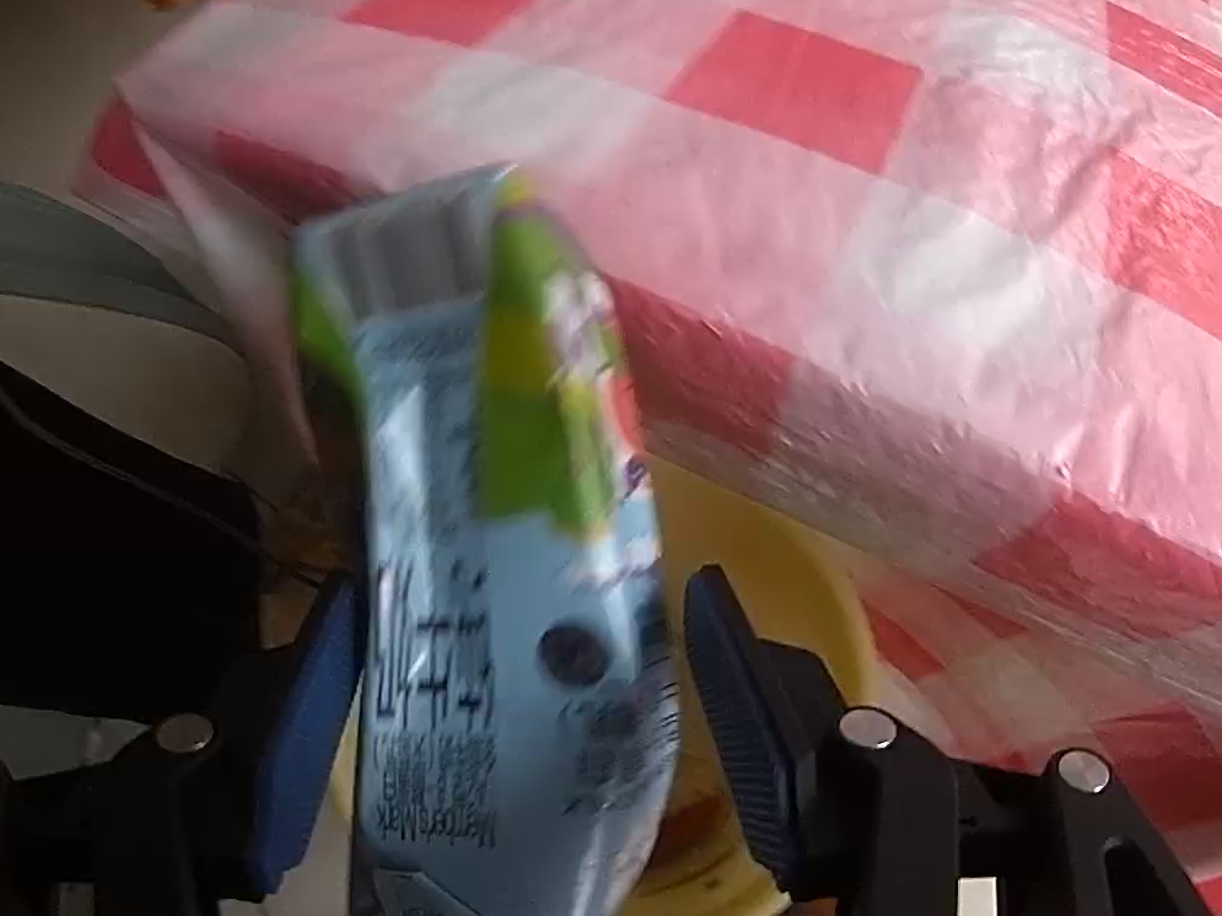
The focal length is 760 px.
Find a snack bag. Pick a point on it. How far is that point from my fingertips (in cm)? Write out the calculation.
Where the fingertips would meet: pixel (531, 610), depth: about 12.9 cm
Snack bag: pixel (461, 345), depth: about 11.9 cm
Ahead = object depth - fingertip depth = 11.9 - 12.9 = -1.0 cm
Right of the fingertips: about -1.1 cm
Down from the fingertips: about -4.5 cm
Total distance = sqrt(ahead^2 + right^2 + down^2) = sqrt((-1.0)^2 + (-1.1)^2 + (-4.5)^2) = 4.7 cm
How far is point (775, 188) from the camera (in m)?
0.148
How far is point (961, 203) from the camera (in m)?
0.141
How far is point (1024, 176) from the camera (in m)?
0.143
